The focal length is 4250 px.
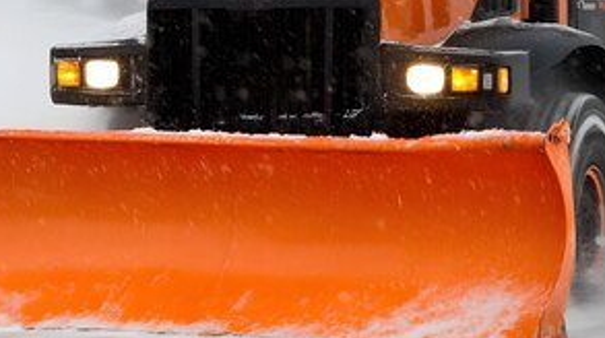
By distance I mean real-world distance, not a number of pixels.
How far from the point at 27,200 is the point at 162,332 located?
3.60ft

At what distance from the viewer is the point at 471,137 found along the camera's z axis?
559 inches

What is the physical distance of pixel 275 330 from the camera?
574 inches

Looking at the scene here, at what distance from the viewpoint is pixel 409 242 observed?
1472cm

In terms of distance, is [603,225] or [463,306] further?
[603,225]

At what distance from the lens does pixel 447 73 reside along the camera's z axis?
1570cm

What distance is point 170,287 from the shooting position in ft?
49.6

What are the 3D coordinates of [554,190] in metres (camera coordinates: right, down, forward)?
(0.84, 0.07, 14.25)

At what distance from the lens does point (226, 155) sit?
15060mm

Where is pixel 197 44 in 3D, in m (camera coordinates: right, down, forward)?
(-0.40, -0.48, 16.23)

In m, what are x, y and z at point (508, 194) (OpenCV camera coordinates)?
(0.70, 0.09, 14.45)

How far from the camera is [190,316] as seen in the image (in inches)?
585

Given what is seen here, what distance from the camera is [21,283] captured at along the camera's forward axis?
1544cm

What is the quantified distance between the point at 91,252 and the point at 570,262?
6.99 ft

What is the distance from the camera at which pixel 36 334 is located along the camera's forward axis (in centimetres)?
1493

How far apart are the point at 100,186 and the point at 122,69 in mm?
1215

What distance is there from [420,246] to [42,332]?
4.63 ft

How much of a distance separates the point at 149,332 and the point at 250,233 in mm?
567

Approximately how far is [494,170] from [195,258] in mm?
1317
